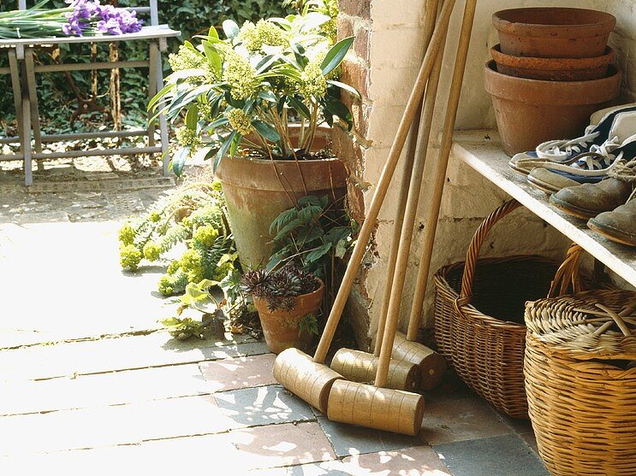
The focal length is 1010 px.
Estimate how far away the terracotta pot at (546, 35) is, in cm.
257.0
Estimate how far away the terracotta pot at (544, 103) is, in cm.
257.6
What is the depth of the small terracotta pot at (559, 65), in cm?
257.4
